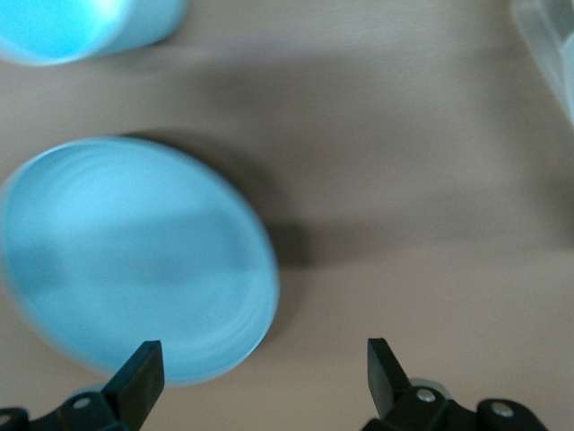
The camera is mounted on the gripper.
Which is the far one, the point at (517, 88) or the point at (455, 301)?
point at (455, 301)
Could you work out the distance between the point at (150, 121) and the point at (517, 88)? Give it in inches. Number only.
8.8
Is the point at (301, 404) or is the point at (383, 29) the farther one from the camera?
point at (301, 404)
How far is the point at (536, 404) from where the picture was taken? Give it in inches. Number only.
11.5
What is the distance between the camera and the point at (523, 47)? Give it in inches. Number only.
7.4
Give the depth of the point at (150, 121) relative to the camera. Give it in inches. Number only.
8.8
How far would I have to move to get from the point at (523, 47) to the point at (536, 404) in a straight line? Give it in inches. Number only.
11.2
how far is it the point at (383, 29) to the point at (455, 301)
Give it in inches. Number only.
7.6
